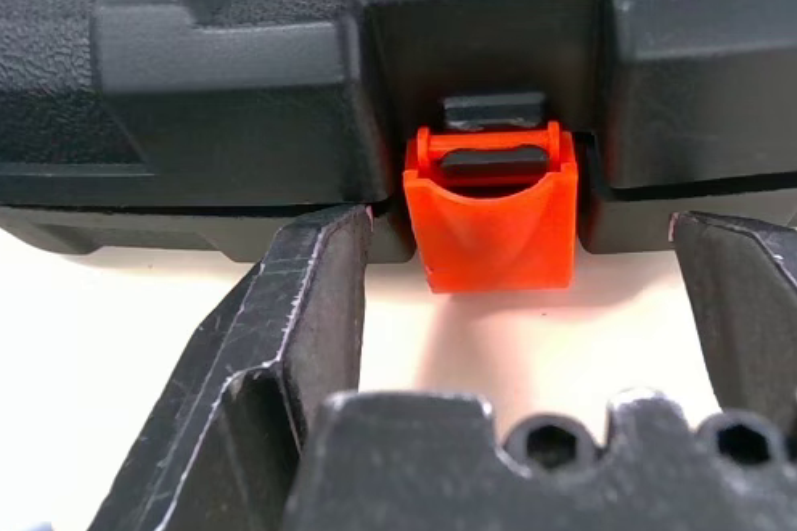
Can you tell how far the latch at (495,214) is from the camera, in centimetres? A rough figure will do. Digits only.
10
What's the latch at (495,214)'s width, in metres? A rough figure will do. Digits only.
0.03
